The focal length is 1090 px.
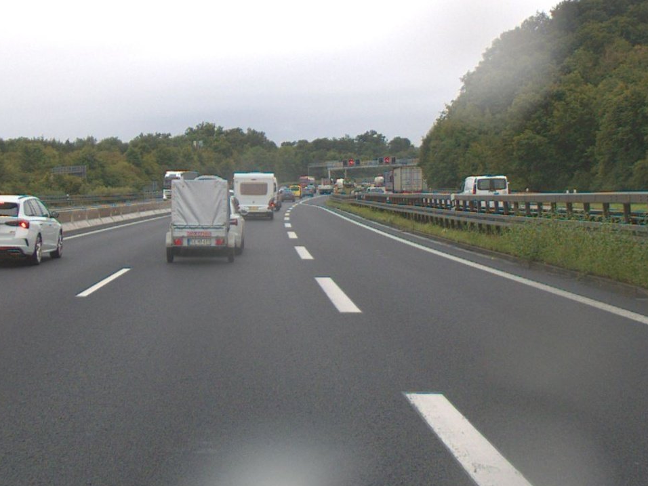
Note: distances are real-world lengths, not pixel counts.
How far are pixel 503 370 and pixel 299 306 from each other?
5764 mm

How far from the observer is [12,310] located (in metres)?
14.6

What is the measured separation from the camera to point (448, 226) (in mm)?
38042

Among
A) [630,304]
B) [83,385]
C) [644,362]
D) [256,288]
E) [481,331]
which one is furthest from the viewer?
[256,288]

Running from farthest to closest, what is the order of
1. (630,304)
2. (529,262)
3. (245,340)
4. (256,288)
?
1. (529,262)
2. (256,288)
3. (630,304)
4. (245,340)

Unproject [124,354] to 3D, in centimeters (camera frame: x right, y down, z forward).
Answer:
(-195, 104, 1065)

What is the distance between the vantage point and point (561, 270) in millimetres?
22727

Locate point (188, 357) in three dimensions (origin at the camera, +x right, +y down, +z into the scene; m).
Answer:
(-1.27, 1.02, 10.29)

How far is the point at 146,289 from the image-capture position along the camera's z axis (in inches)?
699

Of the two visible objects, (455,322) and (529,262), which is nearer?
(455,322)

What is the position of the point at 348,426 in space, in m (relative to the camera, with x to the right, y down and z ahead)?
(0.16, 1.17, 7.46)

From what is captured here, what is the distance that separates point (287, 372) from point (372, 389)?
0.96m

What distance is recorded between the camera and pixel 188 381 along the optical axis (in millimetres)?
9006

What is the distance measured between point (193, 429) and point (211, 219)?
1663 cm

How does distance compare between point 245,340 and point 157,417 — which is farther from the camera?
point 245,340

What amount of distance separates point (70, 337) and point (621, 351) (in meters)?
5.73

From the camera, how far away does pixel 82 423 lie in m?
7.32

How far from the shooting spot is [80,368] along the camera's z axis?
31.8 ft

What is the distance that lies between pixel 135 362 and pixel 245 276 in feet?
32.8

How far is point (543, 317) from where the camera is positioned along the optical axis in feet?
45.7

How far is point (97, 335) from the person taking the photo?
39.3ft

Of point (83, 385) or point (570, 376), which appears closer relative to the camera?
point (83, 385)

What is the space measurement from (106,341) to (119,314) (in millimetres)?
2397
